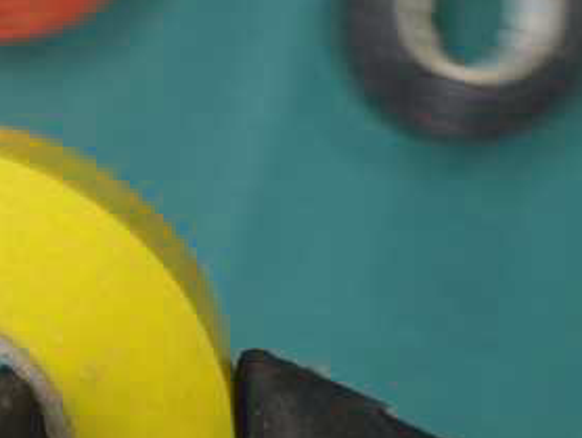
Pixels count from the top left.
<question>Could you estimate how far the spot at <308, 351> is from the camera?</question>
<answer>Approximately 35.2 cm.</answer>
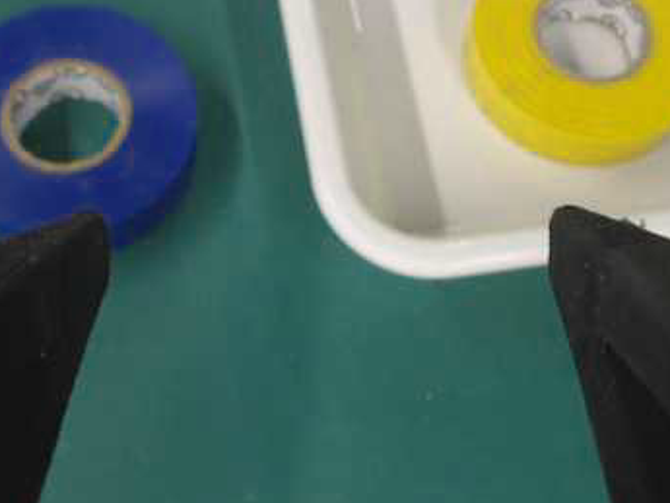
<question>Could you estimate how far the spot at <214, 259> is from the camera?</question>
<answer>Approximately 36.5 cm.</answer>
